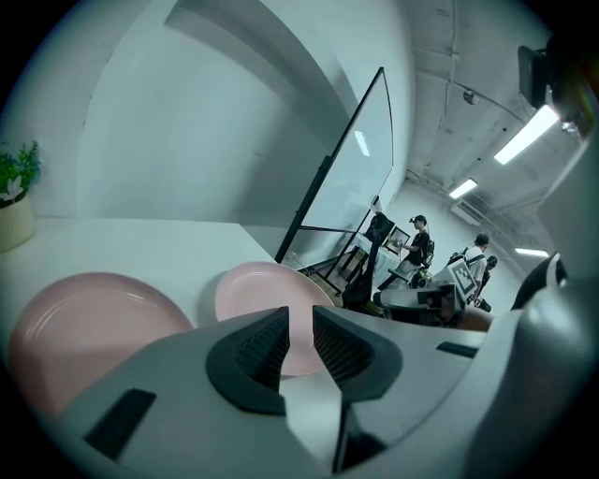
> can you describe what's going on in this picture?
a gripper with dark ridged fingers is held over a white table with pink dishes on it, and there's a small potted plant off to the left. behind the table is a white board on a stand with a dark frame. a few people are in the background of the room, under bright ceiling lights.
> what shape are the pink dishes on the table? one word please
round
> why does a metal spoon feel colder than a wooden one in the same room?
metal conducts heat away from your hand faster than wood does.
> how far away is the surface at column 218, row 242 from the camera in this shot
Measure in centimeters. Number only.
36.7
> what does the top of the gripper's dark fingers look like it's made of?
they look like they're made of black plastic or rubber.
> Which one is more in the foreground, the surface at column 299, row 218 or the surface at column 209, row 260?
surface at column 209, row 260
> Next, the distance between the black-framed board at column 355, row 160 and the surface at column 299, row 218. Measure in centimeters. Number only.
45.1
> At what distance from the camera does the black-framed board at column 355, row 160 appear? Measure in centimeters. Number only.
67.5
